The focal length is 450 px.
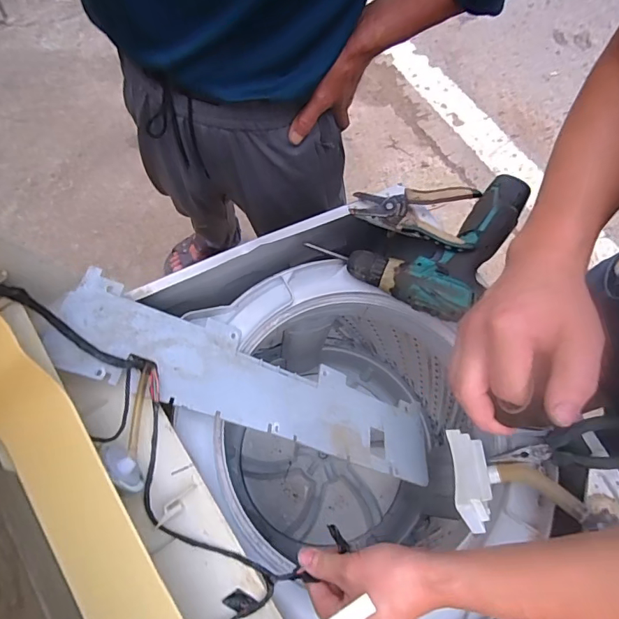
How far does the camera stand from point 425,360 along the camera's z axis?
945 millimetres

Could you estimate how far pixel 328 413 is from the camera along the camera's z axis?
1.862ft

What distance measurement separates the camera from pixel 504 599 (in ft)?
1.097

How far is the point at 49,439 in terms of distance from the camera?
0.355 meters

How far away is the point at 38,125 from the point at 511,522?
1933mm

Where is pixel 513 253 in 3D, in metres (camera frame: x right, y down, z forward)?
(0.156, -0.042, 0.340)

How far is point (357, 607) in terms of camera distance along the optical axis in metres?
0.364

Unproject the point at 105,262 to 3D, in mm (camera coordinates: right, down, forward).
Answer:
(-652, -151, 1426)

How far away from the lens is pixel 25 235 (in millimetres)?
1442

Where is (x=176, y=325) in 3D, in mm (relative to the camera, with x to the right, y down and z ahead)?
(-154, 18, 516)

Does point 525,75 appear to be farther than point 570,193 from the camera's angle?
Yes

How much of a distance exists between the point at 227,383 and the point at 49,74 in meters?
1.903

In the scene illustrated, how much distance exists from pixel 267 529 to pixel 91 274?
1.926ft

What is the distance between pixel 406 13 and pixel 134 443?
0.513 m

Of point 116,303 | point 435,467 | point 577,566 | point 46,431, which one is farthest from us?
point 435,467

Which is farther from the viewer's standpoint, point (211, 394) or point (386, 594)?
point (211, 394)

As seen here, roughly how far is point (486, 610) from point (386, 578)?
7.8cm

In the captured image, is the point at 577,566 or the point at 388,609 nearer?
the point at 577,566

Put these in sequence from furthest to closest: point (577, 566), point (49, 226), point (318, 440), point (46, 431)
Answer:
point (49, 226) → point (318, 440) → point (46, 431) → point (577, 566)

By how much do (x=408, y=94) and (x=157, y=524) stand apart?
181.0 centimetres

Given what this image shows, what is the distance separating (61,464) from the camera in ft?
1.163

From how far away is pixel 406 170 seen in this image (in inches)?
65.25

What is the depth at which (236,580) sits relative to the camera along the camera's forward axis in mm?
419
